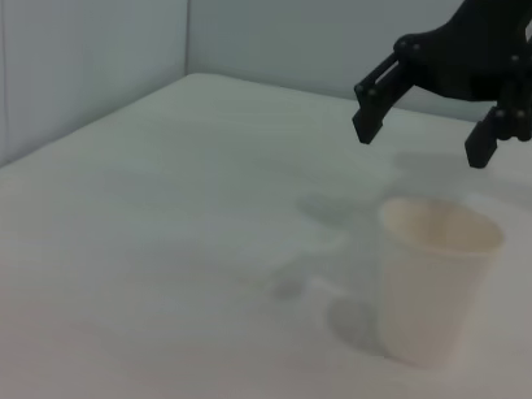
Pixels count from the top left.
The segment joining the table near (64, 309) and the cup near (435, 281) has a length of 22.0 cm.
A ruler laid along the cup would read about 9.6 cm.
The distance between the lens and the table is 48.6 cm.
